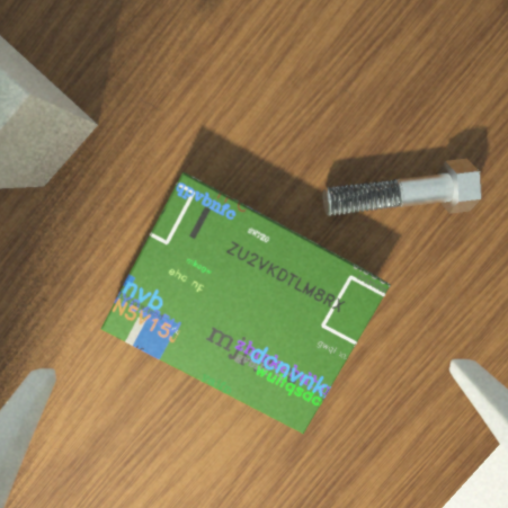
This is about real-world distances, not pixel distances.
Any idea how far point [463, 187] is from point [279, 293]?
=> ~3in
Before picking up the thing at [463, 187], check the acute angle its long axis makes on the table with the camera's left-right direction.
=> ~6°
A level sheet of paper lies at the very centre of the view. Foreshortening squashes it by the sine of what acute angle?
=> ~81°
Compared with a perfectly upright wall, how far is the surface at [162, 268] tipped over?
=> ~90°
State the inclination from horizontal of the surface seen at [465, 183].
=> ~0°
